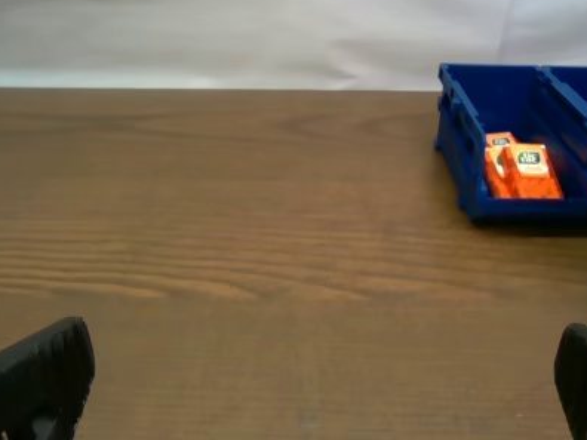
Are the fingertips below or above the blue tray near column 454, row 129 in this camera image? In the camera image, the fingertips are below the blue tray near column 454, row 129.
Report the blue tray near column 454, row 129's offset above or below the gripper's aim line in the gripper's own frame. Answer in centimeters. Shift 7.8 cm down.
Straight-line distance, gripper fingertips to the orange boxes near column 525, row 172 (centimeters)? Distance is 33.6 cm.
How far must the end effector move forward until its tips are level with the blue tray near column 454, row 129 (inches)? About 12.9 in.
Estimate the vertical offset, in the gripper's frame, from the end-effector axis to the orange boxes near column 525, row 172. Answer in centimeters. Move 9.6 cm down.
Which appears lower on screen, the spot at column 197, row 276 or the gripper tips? The gripper tips are lower in the 2D image.
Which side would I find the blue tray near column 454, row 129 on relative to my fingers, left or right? Right!
